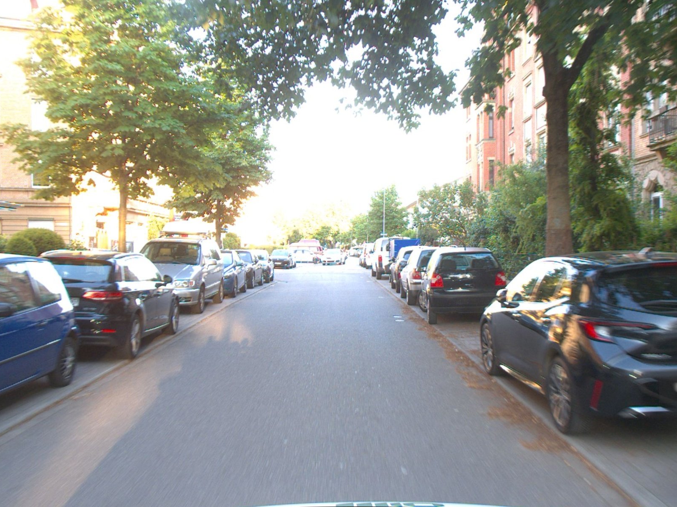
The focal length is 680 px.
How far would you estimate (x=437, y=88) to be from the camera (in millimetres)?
12810

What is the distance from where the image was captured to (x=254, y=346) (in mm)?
10662

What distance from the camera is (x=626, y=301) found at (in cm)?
533

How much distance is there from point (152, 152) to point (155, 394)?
10.8m

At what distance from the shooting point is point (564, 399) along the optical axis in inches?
226

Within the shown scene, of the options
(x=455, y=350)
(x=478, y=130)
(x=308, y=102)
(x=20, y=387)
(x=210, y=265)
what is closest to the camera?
(x=20, y=387)

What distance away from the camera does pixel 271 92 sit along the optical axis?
13.5 metres

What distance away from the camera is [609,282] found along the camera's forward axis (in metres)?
5.57

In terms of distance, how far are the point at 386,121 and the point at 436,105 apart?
4.55 ft

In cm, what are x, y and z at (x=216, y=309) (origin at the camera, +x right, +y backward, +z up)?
(-305, -1716, -133)

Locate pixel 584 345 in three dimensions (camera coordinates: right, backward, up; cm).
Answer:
(191, -525, -68)

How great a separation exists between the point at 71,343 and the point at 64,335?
10.0 inches

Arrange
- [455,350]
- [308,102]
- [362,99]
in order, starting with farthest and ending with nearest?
[308,102], [362,99], [455,350]

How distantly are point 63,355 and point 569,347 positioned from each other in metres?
5.37

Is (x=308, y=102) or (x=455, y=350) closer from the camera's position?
(x=455, y=350)

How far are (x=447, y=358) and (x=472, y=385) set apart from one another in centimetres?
185

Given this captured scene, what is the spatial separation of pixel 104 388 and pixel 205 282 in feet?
27.5

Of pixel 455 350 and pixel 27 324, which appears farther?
pixel 455 350

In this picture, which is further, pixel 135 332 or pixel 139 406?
pixel 135 332

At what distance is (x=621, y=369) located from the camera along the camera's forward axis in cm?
507

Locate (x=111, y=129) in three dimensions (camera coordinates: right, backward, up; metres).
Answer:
(-5.47, -16.53, 2.83)

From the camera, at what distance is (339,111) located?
12564mm

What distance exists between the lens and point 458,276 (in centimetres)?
1329
